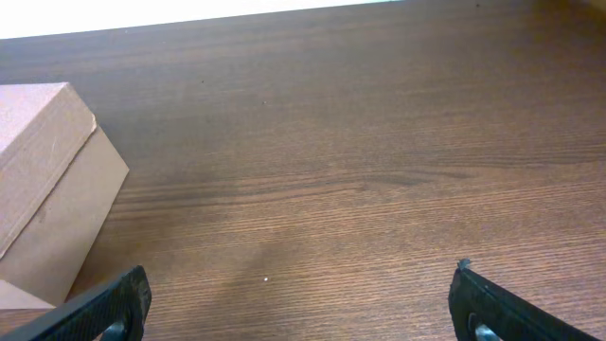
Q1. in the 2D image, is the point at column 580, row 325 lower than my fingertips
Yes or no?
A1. Yes

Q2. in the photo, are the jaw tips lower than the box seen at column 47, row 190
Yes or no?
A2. Yes

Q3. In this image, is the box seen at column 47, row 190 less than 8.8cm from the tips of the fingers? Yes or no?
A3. No

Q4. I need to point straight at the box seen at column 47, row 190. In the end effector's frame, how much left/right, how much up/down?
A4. Left 17.3cm, down 2.8cm

